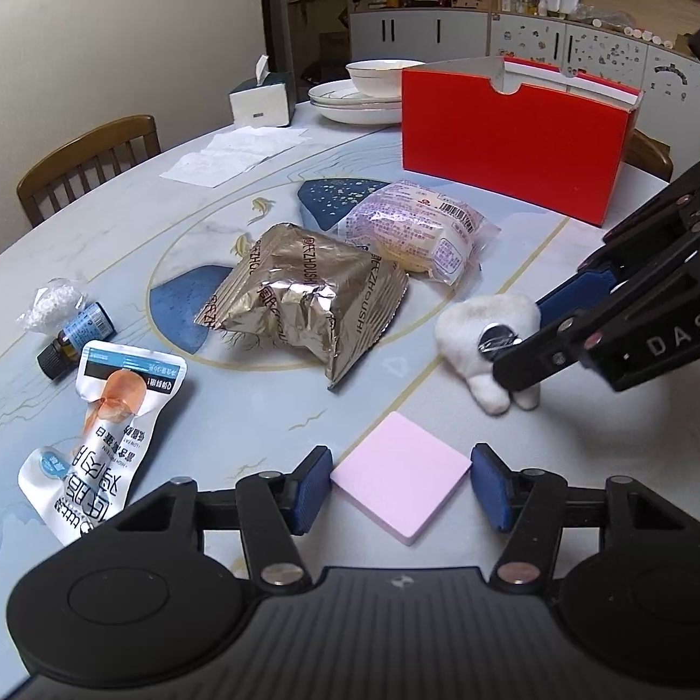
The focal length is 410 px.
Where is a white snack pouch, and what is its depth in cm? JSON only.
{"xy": [421, 229], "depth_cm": 23.2}
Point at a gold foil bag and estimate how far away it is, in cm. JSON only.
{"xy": [302, 287], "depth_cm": 18.6}
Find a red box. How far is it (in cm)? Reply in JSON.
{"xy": [514, 127], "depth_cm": 29.5}
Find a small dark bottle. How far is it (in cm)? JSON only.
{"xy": [92, 324], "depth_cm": 21.0}
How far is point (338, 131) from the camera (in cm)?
49.3
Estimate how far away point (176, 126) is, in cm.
98.9
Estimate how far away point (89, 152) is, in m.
0.761
